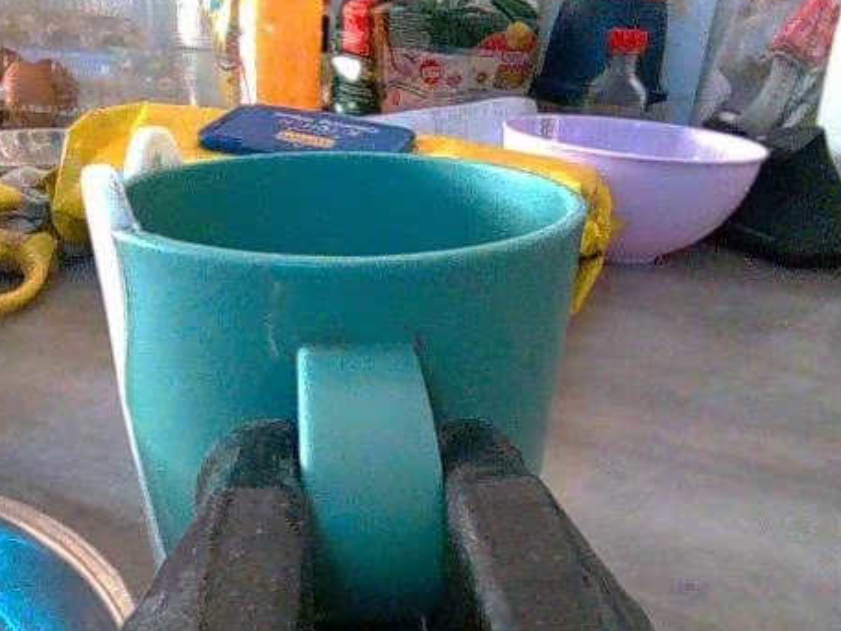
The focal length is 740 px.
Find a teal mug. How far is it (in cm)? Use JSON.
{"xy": [371, 299], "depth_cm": 9.1}
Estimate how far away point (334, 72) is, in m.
0.468
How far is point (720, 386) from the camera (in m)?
0.278
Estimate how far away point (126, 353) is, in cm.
11.2
